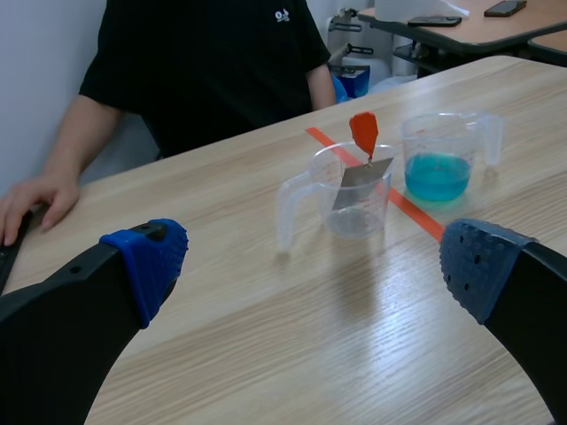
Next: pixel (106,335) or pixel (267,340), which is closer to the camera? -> pixel (106,335)
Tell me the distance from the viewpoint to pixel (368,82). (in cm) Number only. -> 246.1
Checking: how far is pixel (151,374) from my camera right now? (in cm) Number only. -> 31.6
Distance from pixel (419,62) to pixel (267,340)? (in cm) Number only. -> 136.6
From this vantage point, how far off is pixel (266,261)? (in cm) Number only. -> 40.5
